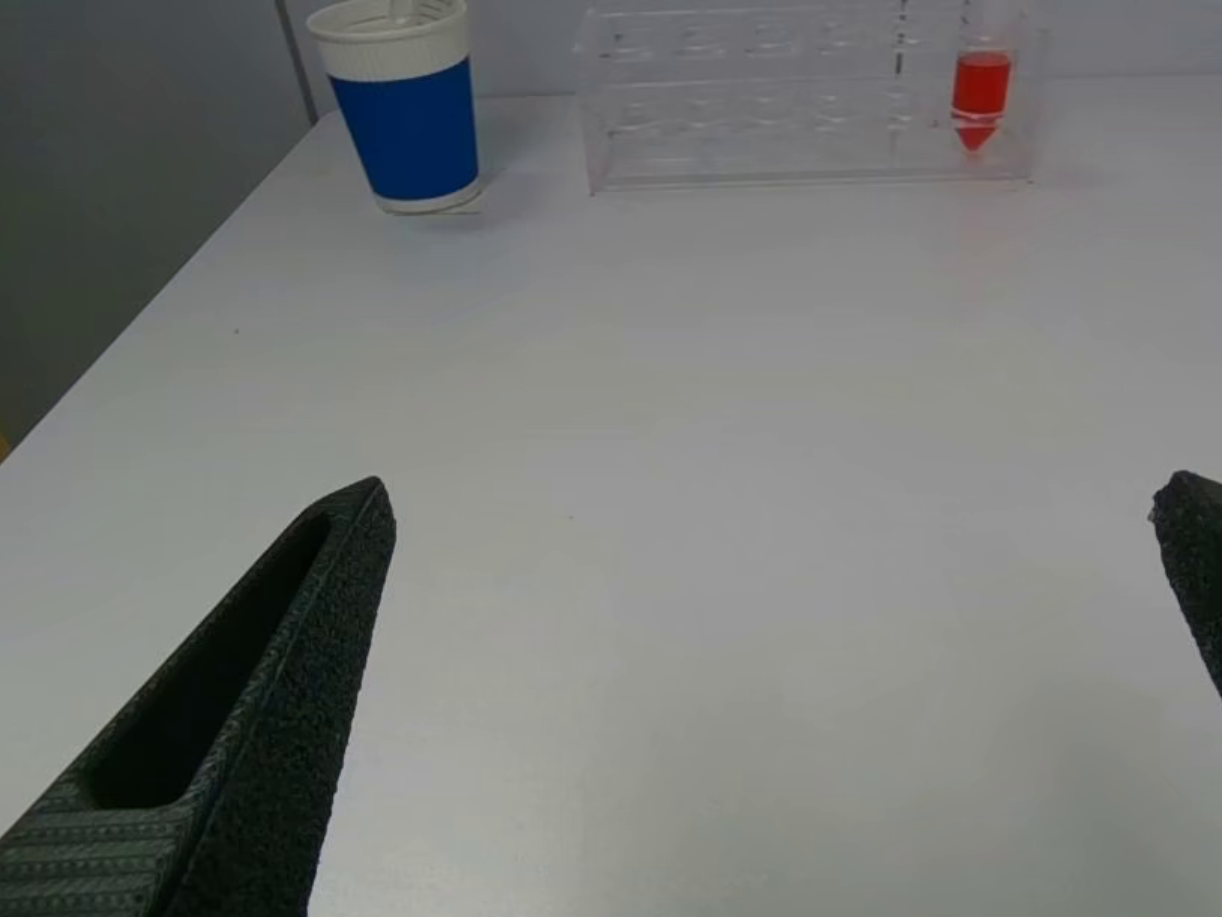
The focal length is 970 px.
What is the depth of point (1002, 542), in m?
0.30
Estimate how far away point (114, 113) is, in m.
0.77
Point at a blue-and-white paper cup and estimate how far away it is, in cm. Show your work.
Pixel: (395, 54)
Endpoints: (340, 110), (472, 99)
Size in pixels = sqrt((472 - 340)^2 + (110 - 99)^2) = 132 px
True size: about 6.6 cm
Depth = focal length * true size / size in pixels = 970 * 6.6 / 132 = 48.5 cm
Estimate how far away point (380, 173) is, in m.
0.51
